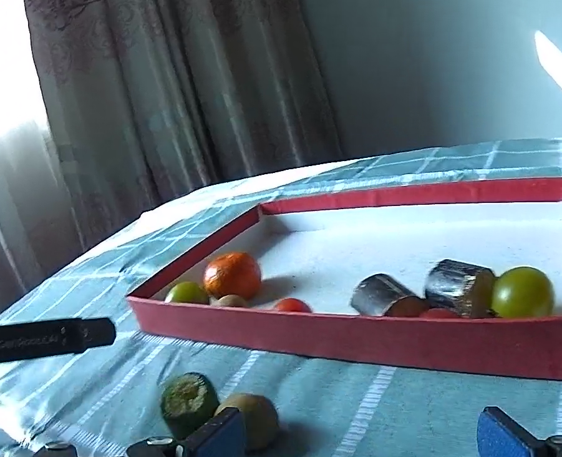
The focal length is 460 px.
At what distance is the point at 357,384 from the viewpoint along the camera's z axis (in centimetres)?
22.1

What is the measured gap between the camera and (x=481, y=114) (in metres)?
1.11

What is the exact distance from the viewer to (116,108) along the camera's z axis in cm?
104.1

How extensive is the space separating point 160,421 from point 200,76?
106.3 cm

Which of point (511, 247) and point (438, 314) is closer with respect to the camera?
point (438, 314)

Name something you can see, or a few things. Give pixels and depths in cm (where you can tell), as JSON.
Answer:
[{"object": "shallow red box", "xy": [367, 344], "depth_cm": 22.4}, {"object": "larger green fruit", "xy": [523, 292], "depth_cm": 20.0}, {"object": "yellow-brown fruit", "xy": [255, 419]}, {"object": "small red tomato", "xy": [292, 304]}]

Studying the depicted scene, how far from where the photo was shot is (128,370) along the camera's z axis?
0.31 meters

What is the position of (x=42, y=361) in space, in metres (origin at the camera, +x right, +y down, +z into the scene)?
(-0.223, 0.110, 0.377)

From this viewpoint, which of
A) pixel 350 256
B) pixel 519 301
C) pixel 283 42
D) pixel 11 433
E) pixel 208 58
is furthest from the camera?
pixel 283 42

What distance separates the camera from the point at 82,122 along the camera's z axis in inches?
40.47

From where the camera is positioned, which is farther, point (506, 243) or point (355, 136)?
point (355, 136)

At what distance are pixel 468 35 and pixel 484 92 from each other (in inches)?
6.07

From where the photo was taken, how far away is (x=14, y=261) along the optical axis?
0.89 metres

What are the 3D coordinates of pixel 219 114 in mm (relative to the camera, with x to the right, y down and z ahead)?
(-164, -298, 1194)

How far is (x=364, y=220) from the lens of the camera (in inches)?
16.32

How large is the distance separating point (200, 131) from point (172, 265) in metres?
0.85

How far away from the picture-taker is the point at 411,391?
7.99 inches

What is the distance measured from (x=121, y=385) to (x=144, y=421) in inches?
2.17
